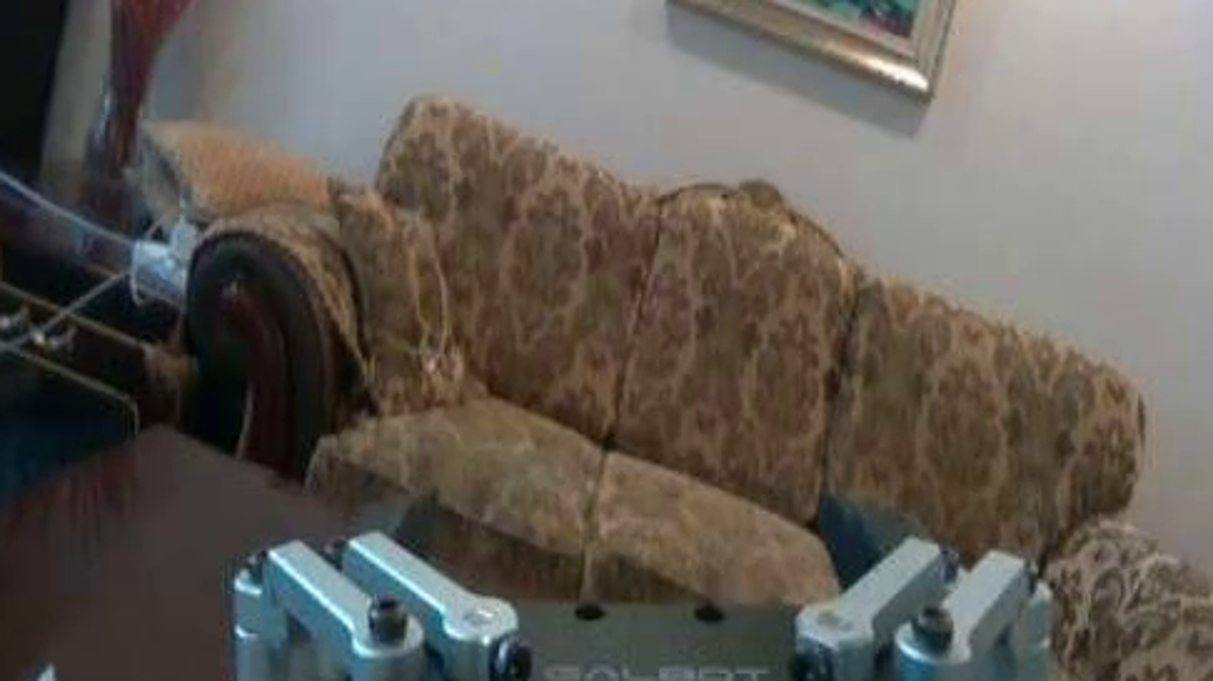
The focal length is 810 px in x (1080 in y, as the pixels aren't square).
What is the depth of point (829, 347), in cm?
205.5
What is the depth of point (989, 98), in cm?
228.2
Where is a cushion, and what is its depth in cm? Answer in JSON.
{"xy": [732, 382], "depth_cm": 202.9}
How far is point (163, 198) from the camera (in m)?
1.97
